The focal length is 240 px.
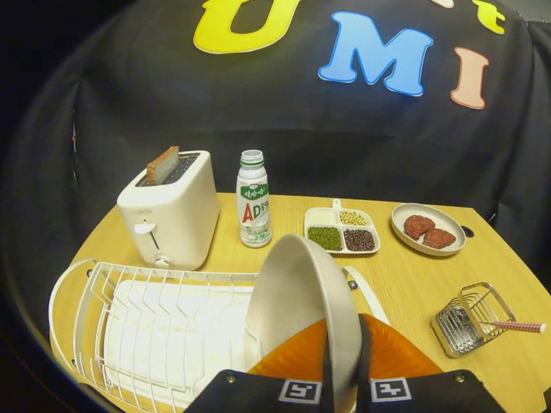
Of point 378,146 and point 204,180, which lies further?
point 378,146

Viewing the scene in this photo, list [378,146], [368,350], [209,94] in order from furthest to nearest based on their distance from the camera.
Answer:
[378,146] → [209,94] → [368,350]

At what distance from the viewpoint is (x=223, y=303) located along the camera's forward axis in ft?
1.056

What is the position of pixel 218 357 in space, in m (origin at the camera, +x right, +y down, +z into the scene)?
(-0.094, 0.215, 0.245)

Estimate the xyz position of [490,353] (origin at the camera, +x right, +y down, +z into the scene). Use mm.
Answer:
(317, 273, 181)

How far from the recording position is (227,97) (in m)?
0.605

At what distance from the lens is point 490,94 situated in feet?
1.743

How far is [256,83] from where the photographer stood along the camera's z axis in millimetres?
587

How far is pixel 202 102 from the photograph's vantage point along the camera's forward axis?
60.7cm

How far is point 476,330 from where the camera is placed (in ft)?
0.590

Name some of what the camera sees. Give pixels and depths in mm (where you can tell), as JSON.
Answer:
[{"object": "dish rack", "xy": [154, 317]}, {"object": "plate", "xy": [300, 295]}, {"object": "counter", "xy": [415, 288], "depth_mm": 342}]

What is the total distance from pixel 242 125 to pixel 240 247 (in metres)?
0.408

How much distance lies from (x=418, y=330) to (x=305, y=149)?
1.997 ft

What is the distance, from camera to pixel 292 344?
0.096 meters

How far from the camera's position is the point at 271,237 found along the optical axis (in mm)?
474

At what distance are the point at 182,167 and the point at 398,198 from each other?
71.4cm

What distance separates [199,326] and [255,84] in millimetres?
650

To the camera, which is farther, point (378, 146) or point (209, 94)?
point (378, 146)
